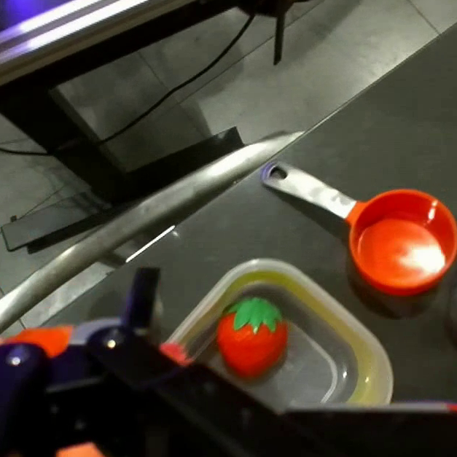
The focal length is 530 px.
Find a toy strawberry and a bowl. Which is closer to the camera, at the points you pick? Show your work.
Toy strawberry: pixel (251, 339), depth ≈ 31.4 cm
Bowl: pixel (377, 356), depth ≈ 28.5 cm
Comparison: 28.5 < 31.4
Closer: bowl
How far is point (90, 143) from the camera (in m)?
0.87
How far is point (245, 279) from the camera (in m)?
0.32
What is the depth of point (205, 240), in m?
0.38
